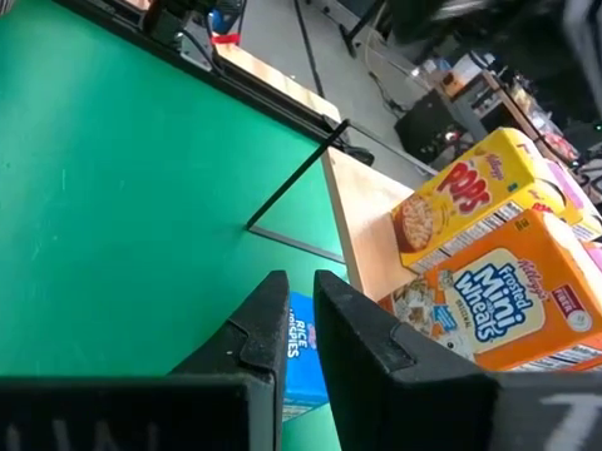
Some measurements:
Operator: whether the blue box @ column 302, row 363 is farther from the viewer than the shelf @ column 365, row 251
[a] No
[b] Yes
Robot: a
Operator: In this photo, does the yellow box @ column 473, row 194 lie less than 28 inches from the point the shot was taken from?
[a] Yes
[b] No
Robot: a
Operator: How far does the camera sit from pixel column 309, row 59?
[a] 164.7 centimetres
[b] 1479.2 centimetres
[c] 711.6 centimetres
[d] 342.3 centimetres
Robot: d
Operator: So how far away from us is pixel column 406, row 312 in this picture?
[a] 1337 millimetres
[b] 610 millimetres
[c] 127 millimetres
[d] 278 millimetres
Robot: d
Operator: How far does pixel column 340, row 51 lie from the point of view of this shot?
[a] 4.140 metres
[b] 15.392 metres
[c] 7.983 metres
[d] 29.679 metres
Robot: a
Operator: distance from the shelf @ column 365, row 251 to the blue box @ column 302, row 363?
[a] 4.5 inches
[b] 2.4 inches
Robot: a
